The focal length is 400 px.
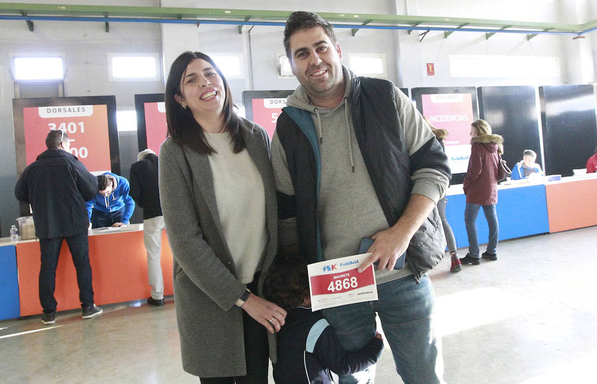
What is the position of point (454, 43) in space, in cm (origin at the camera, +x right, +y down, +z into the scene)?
(333, -316, 846)

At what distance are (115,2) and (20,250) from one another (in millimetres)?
4907

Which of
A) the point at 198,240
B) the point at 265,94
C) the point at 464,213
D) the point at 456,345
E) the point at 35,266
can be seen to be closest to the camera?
the point at 198,240

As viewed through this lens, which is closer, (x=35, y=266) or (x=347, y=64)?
(x=35, y=266)

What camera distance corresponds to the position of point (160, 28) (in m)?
6.80

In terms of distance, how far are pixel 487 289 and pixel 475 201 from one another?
1.19 m

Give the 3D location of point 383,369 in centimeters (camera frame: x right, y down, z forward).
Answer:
(48, 99, 223)

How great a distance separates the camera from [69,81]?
6547 mm

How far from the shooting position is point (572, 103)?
8.12 metres

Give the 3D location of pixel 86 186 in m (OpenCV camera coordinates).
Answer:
(-1.89, -0.05, 3.54)

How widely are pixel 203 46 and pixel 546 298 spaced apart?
6.40 metres

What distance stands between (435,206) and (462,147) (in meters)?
6.59

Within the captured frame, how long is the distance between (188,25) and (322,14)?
86.5 inches

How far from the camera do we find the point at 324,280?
3.53 ft

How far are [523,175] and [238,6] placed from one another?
5767 mm

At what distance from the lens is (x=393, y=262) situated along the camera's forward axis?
1.07 metres

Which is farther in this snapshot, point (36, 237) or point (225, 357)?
point (36, 237)

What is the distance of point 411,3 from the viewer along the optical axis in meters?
8.04

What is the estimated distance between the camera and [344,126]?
118cm

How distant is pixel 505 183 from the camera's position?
5652 mm

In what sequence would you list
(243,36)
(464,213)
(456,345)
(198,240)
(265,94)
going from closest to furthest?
1. (198,240)
2. (456,345)
3. (464,213)
4. (265,94)
5. (243,36)

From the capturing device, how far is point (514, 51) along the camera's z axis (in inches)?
351

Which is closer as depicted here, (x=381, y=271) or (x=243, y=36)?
(x=381, y=271)
